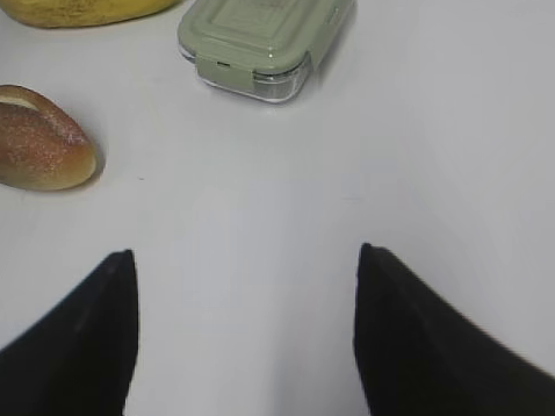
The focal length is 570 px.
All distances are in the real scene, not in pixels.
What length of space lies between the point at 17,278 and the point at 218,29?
21.9cm

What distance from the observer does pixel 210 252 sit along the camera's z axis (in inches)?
14.89

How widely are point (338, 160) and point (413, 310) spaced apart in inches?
12.67

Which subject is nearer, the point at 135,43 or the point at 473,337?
the point at 473,337

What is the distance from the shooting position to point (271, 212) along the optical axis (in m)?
0.39

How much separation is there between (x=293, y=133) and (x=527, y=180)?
164 millimetres

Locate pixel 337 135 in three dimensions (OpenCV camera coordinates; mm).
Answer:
(44, -54, 422)

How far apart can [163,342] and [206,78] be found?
0.19 meters

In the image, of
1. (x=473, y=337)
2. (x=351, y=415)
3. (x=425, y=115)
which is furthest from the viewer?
(x=425, y=115)

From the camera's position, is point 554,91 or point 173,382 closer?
point 173,382

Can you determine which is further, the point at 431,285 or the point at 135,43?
the point at 135,43

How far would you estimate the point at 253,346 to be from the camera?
1.138 ft

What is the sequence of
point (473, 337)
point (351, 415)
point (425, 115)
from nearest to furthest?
point (473, 337) → point (351, 415) → point (425, 115)

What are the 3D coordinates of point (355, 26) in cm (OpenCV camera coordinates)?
(6.6, -15.4, 47.8)

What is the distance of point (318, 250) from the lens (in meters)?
0.38

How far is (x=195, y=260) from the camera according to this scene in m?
0.38

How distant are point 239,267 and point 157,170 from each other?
10.1 cm

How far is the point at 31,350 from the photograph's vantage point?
0.266 feet

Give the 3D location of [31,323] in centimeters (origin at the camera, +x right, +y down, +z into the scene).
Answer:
(-15.4, 7.2, 35.9)

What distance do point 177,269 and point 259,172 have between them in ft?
0.30

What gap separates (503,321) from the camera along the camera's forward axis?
1.145 ft

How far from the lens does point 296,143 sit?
420mm

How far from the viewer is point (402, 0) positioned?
1.613 feet
